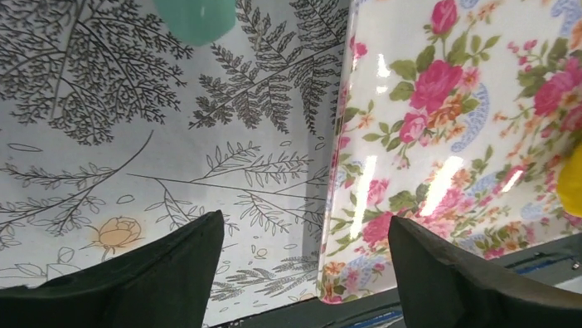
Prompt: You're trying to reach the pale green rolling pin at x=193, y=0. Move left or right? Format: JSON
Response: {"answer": "left"}

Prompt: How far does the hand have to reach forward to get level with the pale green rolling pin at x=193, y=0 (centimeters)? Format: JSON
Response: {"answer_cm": 1.1}

